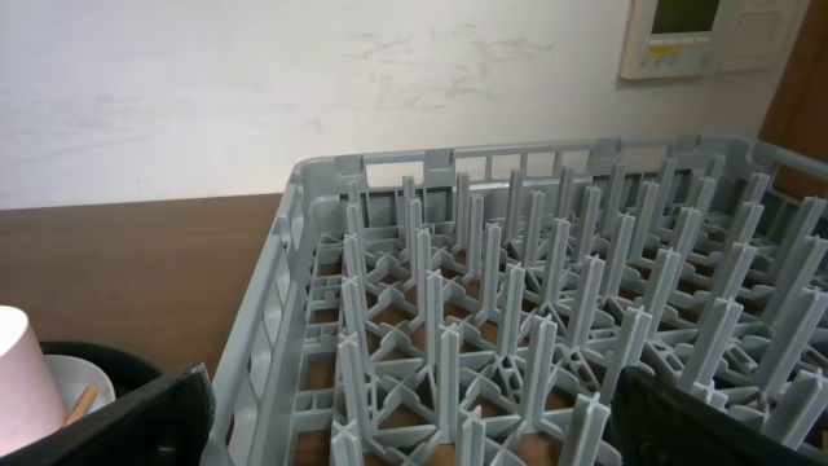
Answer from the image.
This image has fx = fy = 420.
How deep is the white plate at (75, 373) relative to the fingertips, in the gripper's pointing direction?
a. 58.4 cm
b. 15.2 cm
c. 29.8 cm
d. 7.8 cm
b
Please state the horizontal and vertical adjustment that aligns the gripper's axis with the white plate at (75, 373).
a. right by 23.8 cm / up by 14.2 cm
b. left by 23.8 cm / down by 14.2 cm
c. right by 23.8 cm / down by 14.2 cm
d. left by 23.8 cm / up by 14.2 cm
b
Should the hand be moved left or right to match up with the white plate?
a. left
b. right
a
